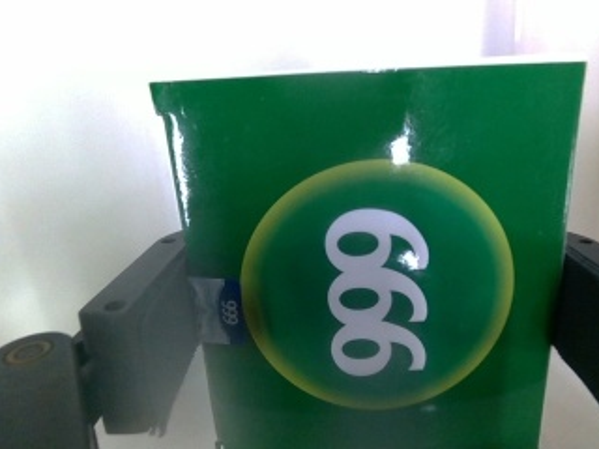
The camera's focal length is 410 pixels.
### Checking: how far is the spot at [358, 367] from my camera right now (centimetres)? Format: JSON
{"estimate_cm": 8.3}

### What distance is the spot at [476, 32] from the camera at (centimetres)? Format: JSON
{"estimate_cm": 16.5}

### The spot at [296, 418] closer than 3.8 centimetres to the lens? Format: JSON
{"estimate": false}

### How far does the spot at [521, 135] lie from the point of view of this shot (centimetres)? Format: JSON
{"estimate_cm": 6.9}

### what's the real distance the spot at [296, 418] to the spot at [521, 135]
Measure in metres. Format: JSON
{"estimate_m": 0.073}

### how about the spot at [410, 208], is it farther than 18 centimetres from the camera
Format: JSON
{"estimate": false}

